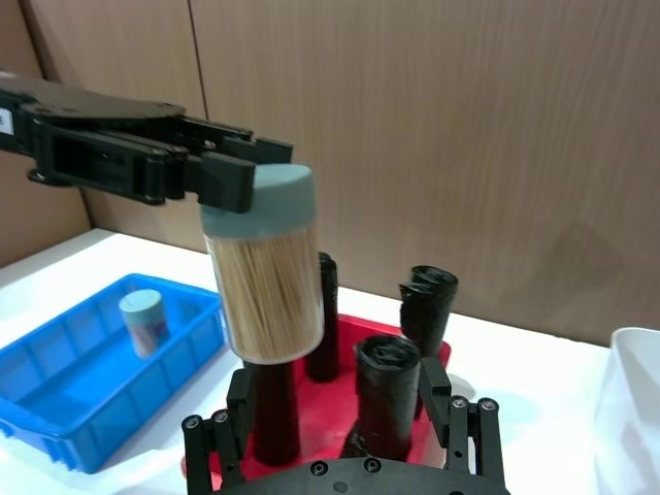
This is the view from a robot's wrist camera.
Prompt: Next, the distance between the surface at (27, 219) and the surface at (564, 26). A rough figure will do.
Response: approximately 95 cm

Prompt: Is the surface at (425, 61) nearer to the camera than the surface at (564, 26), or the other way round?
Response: the surface at (564, 26)

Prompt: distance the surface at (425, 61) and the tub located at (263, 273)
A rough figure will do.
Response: approximately 43 cm

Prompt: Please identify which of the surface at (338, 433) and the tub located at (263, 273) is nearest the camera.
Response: the tub located at (263, 273)

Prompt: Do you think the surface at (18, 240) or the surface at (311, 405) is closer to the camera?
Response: the surface at (311, 405)

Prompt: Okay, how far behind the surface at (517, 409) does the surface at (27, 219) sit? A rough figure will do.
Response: approximately 35 cm

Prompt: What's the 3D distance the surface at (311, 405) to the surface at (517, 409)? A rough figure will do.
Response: approximately 23 cm

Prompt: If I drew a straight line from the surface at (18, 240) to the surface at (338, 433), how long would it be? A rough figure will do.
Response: approximately 76 cm

